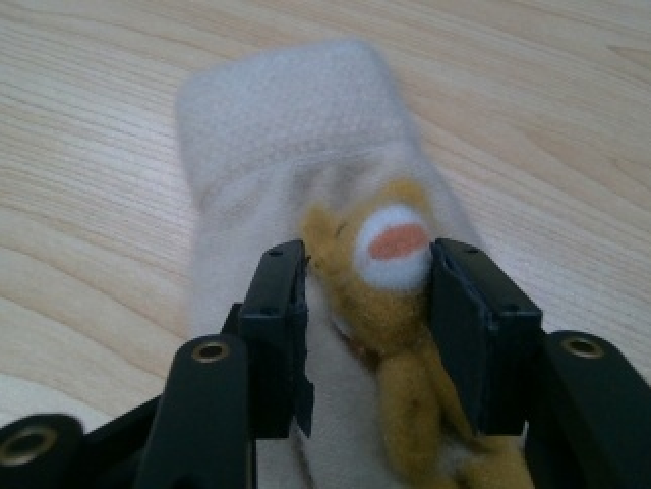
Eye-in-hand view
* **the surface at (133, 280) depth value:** 5.3 in
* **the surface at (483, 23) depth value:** 7.2 in
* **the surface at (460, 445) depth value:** 3.7 in
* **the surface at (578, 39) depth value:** 7.0 in
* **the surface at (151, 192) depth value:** 5.8 in
